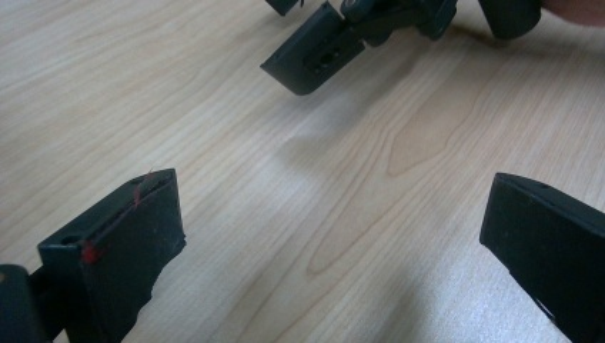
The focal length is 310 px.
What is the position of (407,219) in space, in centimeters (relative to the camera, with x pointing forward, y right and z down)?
(13.3, 4.5, 2.0)

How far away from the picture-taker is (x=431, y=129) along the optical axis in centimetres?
15.9

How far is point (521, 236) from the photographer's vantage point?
77 millimetres

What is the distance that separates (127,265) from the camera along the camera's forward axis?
0.066 m

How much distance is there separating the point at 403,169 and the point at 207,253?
96 mm

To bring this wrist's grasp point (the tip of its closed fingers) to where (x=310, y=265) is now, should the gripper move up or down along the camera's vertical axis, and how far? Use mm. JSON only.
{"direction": "down", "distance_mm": 30}

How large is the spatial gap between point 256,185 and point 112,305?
0.087 metres

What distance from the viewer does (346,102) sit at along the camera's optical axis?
172mm

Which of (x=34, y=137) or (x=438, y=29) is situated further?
(x=34, y=137)

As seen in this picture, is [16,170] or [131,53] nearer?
[16,170]

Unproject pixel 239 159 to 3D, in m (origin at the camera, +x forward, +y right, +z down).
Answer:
(0.153, -0.031, -0.006)

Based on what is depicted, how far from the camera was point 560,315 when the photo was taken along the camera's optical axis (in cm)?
6.9

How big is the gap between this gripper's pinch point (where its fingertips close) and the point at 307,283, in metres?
0.037

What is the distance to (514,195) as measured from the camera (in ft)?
0.257

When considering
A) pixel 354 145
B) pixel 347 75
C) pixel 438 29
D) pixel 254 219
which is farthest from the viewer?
pixel 347 75

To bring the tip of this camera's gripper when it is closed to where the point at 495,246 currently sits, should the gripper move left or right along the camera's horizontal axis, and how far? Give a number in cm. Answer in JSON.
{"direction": "right", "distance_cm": 4.5}

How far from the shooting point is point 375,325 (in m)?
0.111

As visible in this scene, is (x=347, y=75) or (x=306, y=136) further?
(x=347, y=75)

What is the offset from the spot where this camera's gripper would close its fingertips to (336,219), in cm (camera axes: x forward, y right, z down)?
(2.1, 0.5, 1.3)

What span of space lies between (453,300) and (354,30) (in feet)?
0.352

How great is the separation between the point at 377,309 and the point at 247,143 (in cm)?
9.7

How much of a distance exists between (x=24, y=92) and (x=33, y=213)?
0.306 ft

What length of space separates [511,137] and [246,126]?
136 millimetres

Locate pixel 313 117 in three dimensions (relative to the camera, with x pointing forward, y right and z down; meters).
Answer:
(0.167, 0.006, -0.029)

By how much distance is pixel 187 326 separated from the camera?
0.113 m

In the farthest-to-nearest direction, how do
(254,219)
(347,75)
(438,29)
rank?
(347,75) → (254,219) → (438,29)

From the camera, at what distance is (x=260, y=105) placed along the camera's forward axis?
6.82 inches
